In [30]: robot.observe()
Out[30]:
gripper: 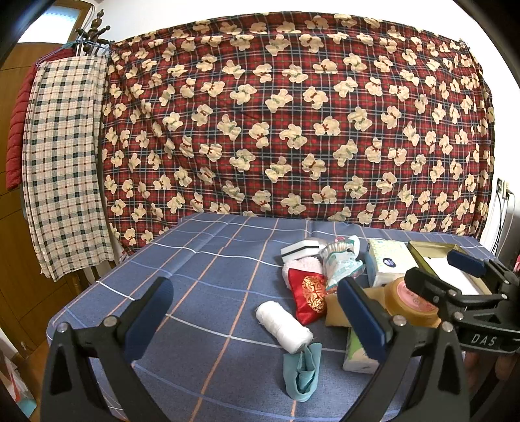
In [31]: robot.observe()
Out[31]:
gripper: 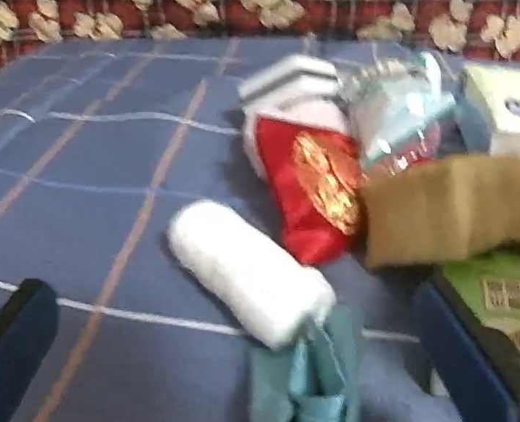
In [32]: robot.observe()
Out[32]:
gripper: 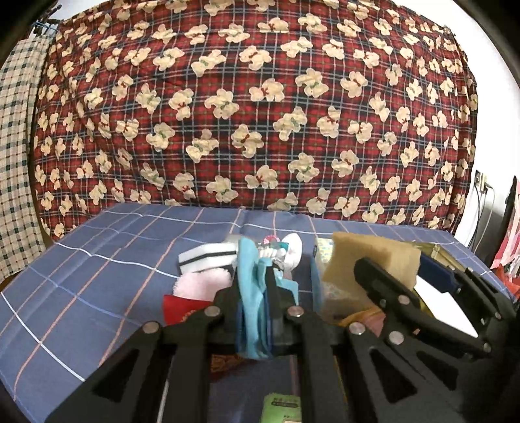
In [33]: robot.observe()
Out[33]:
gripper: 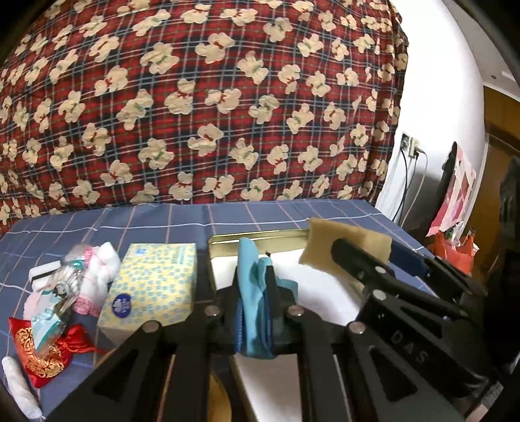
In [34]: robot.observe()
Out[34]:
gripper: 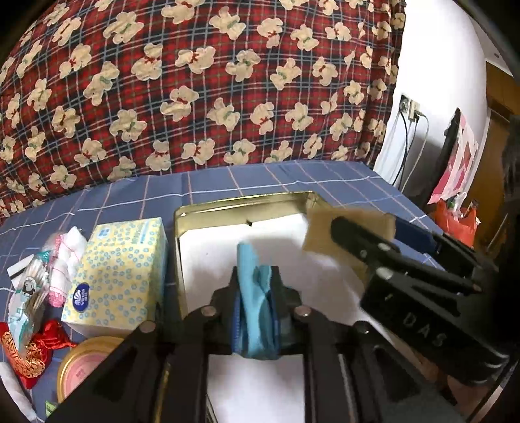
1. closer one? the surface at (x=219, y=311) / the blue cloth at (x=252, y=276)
surface at (x=219, y=311)
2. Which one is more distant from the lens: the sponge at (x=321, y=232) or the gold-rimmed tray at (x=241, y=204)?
gold-rimmed tray
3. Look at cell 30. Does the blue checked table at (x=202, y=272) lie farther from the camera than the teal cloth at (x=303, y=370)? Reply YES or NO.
YES.
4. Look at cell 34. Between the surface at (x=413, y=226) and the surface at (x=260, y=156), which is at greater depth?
surface at (x=260, y=156)
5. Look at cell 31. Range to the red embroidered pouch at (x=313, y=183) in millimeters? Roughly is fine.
217
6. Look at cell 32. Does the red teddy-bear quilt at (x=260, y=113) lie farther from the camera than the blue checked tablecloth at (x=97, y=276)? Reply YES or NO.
YES.
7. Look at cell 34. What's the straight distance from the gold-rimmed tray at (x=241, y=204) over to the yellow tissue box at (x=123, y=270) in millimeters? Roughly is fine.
163
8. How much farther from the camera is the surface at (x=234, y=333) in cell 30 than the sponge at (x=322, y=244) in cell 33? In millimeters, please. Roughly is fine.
70
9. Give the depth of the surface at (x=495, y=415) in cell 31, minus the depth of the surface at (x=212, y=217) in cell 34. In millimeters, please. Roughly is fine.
-178
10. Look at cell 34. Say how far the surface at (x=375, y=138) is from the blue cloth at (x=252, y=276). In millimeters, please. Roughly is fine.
636
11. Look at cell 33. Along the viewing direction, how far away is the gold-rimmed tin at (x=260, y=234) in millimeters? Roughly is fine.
292
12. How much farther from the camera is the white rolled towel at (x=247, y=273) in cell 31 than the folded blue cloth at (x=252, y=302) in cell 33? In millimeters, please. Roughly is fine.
85
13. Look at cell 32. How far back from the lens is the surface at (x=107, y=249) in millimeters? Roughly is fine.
277
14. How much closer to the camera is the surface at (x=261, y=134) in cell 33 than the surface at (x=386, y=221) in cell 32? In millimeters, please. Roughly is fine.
88
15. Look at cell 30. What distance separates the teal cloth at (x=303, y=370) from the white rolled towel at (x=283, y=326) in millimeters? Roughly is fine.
63
